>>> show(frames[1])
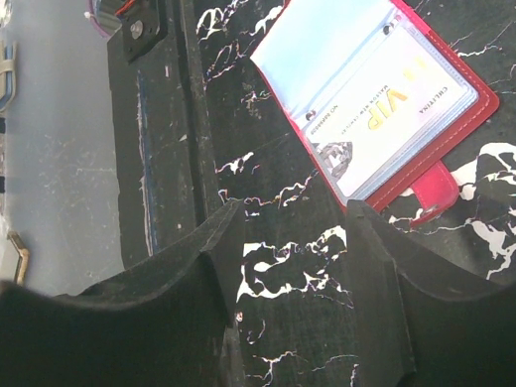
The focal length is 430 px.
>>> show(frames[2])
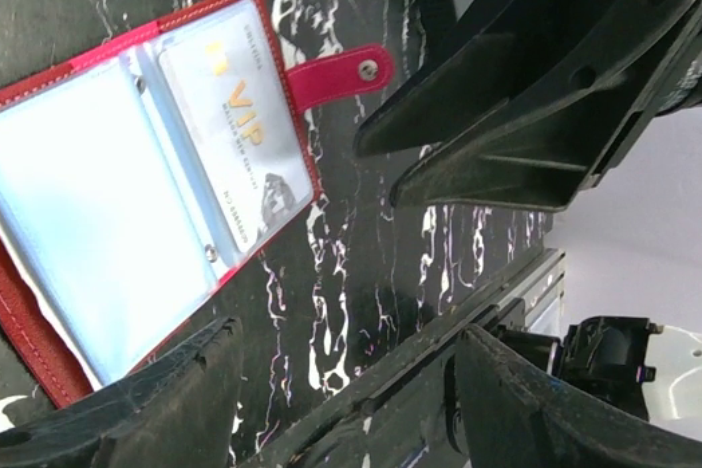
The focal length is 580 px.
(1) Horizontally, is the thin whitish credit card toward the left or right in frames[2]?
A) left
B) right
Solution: A
